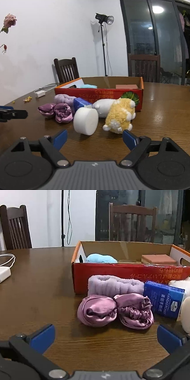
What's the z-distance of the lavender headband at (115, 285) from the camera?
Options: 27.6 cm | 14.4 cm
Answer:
27.6 cm
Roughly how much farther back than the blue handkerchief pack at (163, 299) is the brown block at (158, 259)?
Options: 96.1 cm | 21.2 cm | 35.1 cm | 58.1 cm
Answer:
21.2 cm
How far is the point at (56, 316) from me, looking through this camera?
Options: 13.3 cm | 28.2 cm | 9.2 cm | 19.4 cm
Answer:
28.2 cm
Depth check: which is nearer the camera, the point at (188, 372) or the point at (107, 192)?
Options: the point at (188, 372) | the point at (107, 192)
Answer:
the point at (188, 372)
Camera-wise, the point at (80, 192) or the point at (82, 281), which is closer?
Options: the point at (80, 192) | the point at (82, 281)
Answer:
the point at (82, 281)
